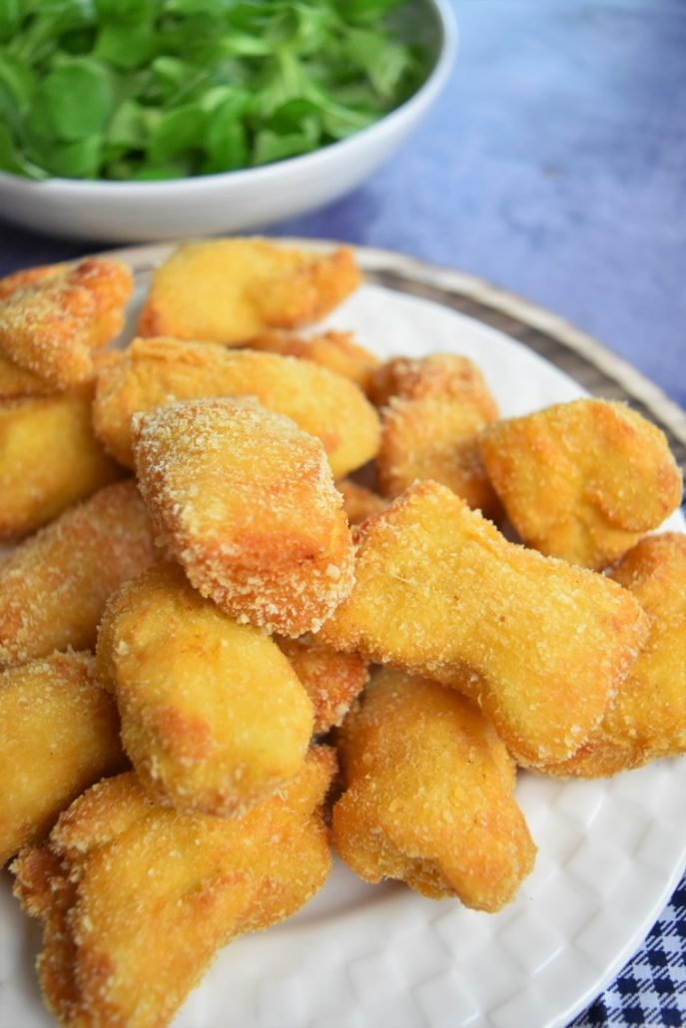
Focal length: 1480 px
measured depth of the breaded chicken nugget at <489, 621> (inches):
9.7
